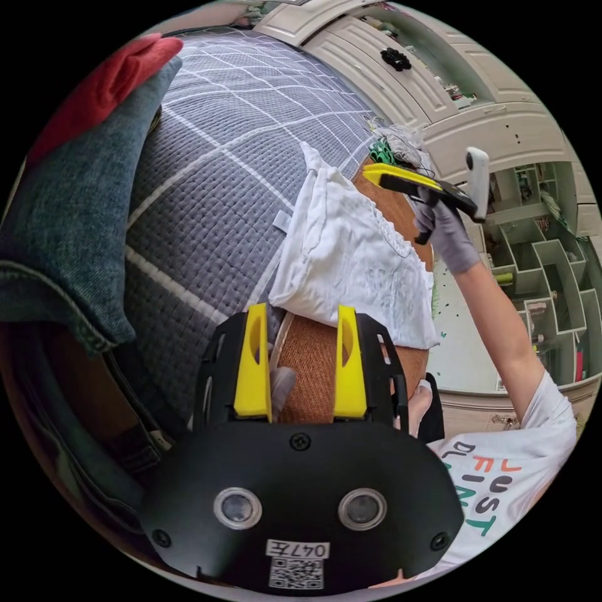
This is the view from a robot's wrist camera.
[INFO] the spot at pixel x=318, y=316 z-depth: 31.3cm
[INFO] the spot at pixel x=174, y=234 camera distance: 19.6cm
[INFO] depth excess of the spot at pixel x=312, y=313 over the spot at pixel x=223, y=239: 6.3cm
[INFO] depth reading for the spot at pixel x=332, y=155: 47.3cm
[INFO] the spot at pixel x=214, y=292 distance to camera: 22.5cm
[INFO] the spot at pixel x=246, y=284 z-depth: 25.5cm
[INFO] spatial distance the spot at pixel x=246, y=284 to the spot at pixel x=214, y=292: 5.0cm
